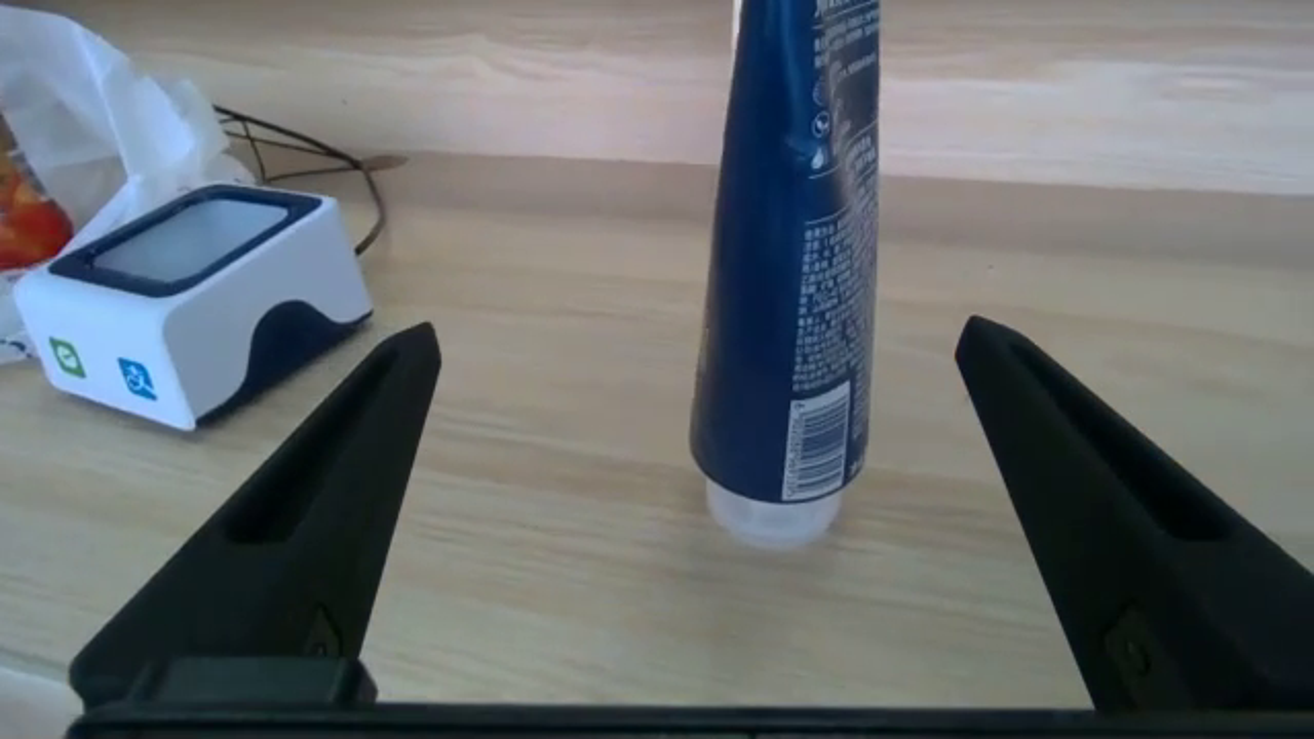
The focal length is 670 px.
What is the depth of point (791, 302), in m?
0.160
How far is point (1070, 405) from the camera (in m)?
0.096
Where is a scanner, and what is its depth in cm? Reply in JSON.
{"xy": [177, 298], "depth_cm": 26.3}
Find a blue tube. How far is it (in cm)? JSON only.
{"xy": [797, 267], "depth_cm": 15.4}
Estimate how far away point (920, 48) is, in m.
0.470
